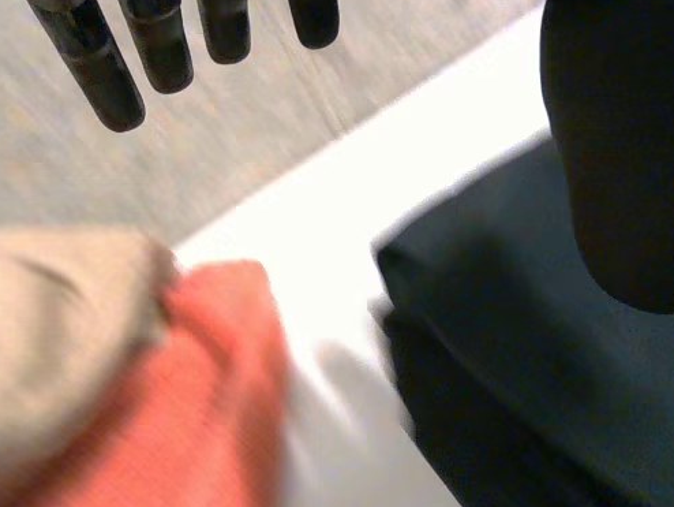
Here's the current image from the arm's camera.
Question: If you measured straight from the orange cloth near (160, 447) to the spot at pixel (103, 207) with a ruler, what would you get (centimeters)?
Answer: Straight line: 39.6cm.

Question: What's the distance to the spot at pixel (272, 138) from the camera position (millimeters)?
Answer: The depth is 599mm.

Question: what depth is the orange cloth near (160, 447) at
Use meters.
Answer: Roughly 0.218m.

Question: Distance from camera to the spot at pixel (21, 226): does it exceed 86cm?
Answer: no

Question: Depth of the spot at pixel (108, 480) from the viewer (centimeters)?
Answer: Looks like 20.0cm.

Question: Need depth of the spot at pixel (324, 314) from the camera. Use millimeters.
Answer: Its depth is about 302mm.

